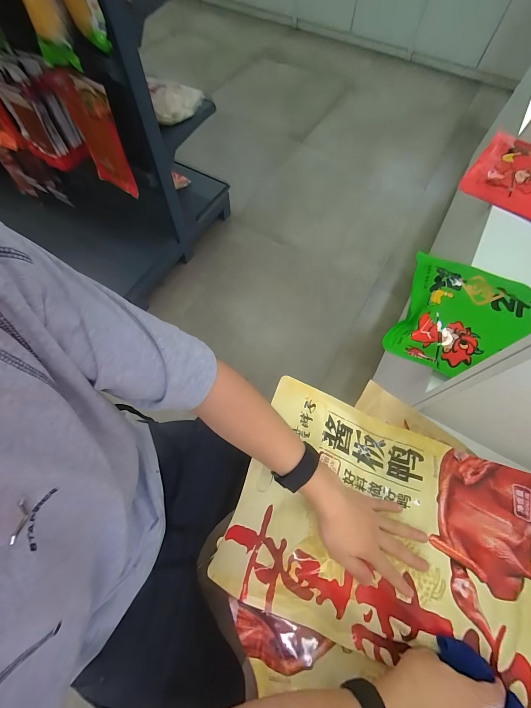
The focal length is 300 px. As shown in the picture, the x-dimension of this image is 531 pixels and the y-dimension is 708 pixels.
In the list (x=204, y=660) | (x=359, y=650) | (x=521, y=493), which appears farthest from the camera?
(x=204, y=660)

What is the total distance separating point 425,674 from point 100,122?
121.2 cm

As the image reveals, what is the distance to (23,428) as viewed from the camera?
0.713ft

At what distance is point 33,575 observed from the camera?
0.220 meters

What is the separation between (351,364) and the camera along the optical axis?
4.192ft

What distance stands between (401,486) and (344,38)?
267.3cm

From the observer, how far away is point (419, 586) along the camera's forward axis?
15.53 inches

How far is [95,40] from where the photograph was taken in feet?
2.093

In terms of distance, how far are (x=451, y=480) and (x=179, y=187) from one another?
144.8 cm

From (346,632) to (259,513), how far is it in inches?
7.10

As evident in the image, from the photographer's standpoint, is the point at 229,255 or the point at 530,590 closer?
the point at 530,590

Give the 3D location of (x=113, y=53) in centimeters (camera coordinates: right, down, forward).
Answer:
(-34.8, -68.8, 67.8)

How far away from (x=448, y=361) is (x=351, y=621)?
18.31 inches

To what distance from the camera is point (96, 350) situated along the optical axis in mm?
253

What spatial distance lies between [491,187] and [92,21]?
1.024 meters

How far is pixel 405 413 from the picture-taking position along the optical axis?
544 mm

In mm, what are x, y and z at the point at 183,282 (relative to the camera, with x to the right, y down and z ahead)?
(-401, -351, 1456)

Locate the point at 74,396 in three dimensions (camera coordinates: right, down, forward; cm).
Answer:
(-18.0, 4.1, 27.9)

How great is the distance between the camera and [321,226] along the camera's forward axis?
1624 millimetres

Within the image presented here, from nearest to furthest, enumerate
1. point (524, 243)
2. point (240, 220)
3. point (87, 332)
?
point (87, 332)
point (524, 243)
point (240, 220)

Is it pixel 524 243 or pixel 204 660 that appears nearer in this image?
pixel 204 660

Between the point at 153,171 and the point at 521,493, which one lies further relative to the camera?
the point at 153,171

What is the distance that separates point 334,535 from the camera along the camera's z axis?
1.180 feet
